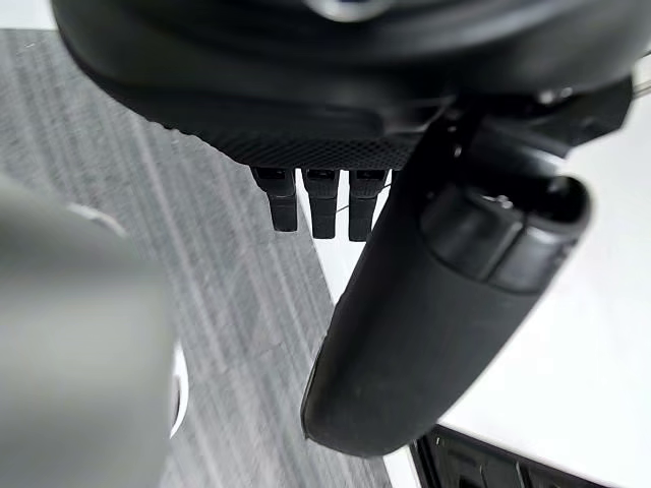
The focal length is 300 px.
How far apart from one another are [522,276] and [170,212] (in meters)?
0.626

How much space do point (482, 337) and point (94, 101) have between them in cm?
70.8

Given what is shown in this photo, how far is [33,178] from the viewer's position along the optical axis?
46.5cm

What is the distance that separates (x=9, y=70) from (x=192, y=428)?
655 millimetres

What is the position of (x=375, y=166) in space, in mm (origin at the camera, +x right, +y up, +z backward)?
(10, 26, -84)

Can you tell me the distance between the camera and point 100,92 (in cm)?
52.5

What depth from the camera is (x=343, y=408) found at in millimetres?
60

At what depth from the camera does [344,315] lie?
5.4 cm

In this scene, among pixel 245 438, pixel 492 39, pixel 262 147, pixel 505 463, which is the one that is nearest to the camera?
pixel 492 39

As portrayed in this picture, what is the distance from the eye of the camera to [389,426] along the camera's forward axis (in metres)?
0.061

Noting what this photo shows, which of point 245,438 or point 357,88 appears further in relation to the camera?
point 245,438

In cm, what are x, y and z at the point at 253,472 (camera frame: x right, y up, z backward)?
(-16.4, -40.7, -58.0)

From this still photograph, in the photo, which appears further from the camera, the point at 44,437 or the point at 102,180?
the point at 102,180

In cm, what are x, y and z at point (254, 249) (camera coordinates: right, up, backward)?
(-18.0, 2.0, -64.1)

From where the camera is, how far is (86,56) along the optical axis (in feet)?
0.145

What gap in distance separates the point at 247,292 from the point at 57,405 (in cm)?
48.4

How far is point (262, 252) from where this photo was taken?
0.649 m

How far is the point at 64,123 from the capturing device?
49.3 cm

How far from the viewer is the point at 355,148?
0.244 feet

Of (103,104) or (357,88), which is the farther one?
(103,104)

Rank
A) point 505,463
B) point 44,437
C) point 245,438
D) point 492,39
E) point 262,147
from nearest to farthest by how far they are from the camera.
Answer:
point 492,39 → point 262,147 → point 44,437 → point 505,463 → point 245,438

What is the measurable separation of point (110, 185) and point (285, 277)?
352mm

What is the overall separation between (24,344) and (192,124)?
0.162 metres
